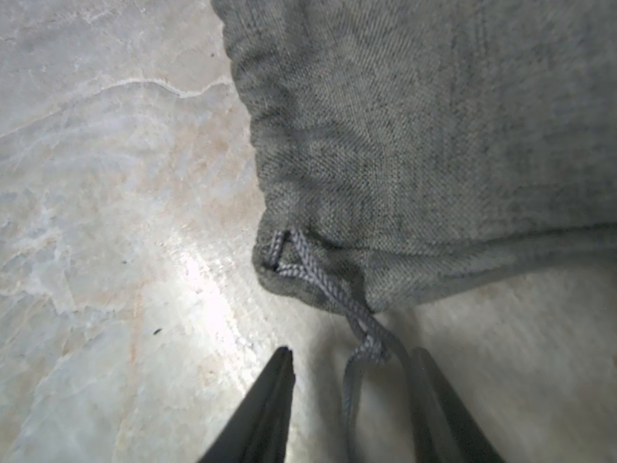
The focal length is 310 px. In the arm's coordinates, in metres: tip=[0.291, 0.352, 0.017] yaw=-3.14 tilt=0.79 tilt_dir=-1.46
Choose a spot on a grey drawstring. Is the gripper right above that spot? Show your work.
Grey drawstring: pixel (378, 340)
Going straight down, the gripper lands at: (357, 363)
Offset right in the image ≈ 0.007 m
Offset up in the image ≈ 0.007 m
Image right, in the arm's axes = (cos(yaw), sin(yaw)) = (cos(-3.14), sin(-3.14)) = (-1.000, -0.002)
Image up, in the arm's axes = (-sin(yaw), cos(yaw)) = (0.002, -1.000)
Move = offset right × image right + offset up × image up = 0.007 × (-1.000, -0.002) + 0.007 × (0.002, -1.000) = (-0.007, -0.007) m
New position = tip + move = (0.291, 0.352) + (-0.007, -0.007) = (0.284, 0.345) m
Length of the move = √((-0.007)² + (-0.007)²) = 0.010 m
Lined up (within 0.02 m)? 0.010 < 0.02, so yes
